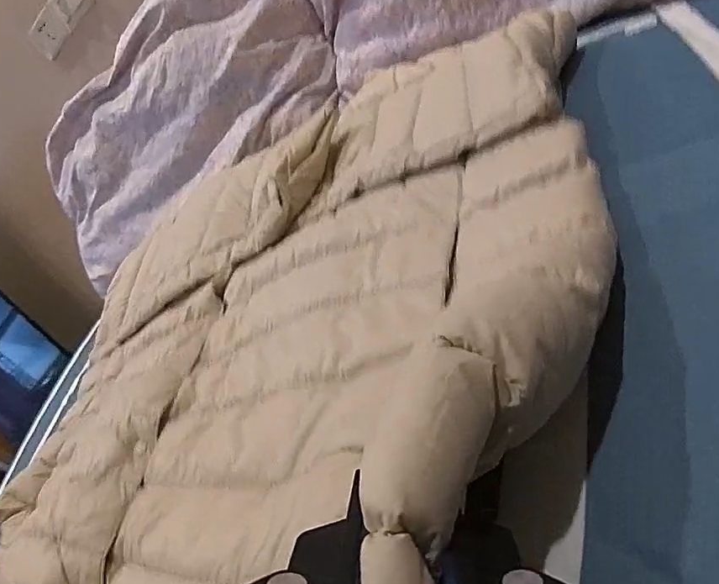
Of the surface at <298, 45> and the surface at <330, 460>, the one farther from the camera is the surface at <298, 45>.
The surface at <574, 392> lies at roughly 16.0 cm from the camera.
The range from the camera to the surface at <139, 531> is 22.0 cm.
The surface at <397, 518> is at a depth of 8.7 cm.
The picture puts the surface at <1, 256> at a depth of 123.8 cm.
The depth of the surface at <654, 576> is 10.1 cm.
